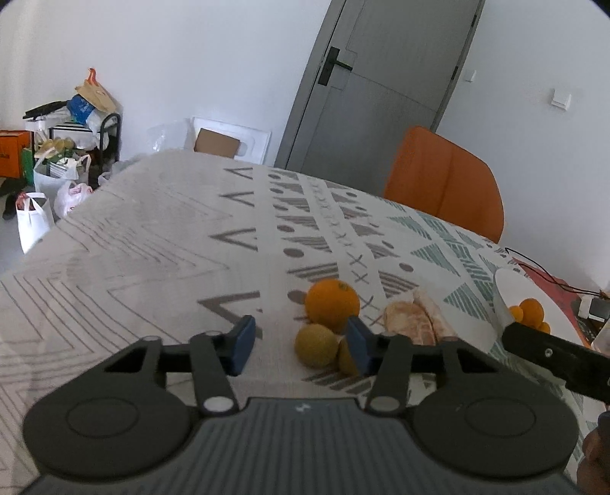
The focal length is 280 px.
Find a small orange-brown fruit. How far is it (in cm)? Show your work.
Location: (316, 346)
Edges: (294, 345), (338, 345)
Size in pixels = 338 − 294 = 44 px
Physical size ≈ 2.7 cm
Distance from the camera = focal length × physical size ÷ size in pixels = 280 × 2.7 ÷ 44 = 17.2 cm
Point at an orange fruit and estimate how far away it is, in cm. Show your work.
Location: (331, 301)
Edges: (307, 292), (356, 315)
Size in pixels = √((356 − 307)² + (315 − 292)²) = 54 px
Physical size ≈ 3.7 cm
Distance from the camera = focal length × physical size ÷ size in pixels = 280 × 3.7 ÷ 54 = 19.2 cm
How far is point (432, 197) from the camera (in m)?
0.746
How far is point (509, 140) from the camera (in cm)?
96.7
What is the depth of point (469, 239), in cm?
48.3
